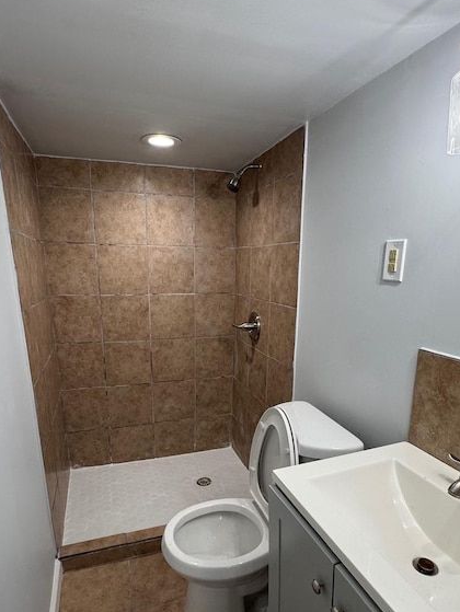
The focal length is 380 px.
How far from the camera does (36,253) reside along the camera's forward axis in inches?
80.1

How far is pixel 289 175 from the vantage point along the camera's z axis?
1930mm

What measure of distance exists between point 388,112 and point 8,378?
1.52 meters

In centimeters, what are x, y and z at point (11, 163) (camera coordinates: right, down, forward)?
(-89, -56, 163)

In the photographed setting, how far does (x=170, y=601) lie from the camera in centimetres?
152

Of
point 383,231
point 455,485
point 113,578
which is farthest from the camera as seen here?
point 113,578

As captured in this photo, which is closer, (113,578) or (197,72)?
(197,72)

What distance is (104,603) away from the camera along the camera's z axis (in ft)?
4.95

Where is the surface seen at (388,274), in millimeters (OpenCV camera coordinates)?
(527, -93, 1295)

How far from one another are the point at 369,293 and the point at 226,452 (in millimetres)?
1876

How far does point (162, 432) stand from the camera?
266cm

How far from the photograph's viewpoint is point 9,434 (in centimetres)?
114

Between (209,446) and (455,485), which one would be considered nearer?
(455,485)

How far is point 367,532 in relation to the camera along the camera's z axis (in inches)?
36.4

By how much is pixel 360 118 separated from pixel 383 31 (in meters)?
0.34

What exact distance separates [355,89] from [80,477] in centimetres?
258

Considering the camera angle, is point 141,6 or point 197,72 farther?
point 197,72

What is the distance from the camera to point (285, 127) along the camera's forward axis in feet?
6.09

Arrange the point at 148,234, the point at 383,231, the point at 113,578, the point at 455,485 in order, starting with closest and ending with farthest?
1. the point at 455,485
2. the point at 383,231
3. the point at 113,578
4. the point at 148,234

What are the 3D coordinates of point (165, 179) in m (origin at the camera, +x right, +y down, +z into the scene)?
(-0.40, -0.76, 2.49)

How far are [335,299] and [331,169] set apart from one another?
1.71ft

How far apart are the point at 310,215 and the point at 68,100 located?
41.8 inches

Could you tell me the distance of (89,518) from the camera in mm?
1988
